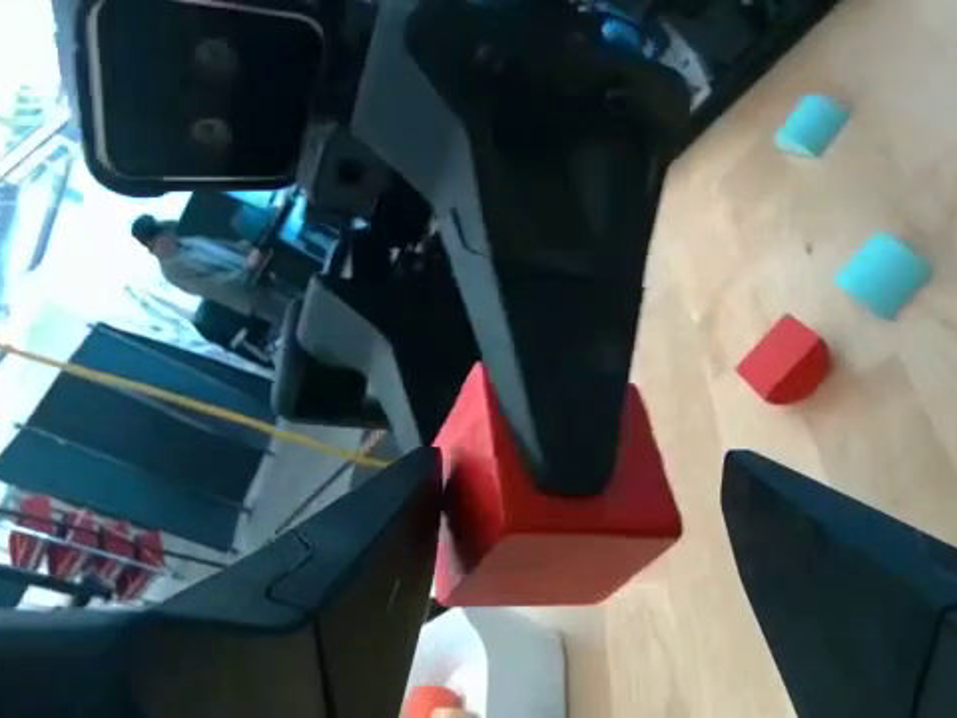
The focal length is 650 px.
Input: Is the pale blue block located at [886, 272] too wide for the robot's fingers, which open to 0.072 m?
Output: No.
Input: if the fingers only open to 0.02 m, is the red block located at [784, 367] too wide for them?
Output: Yes.
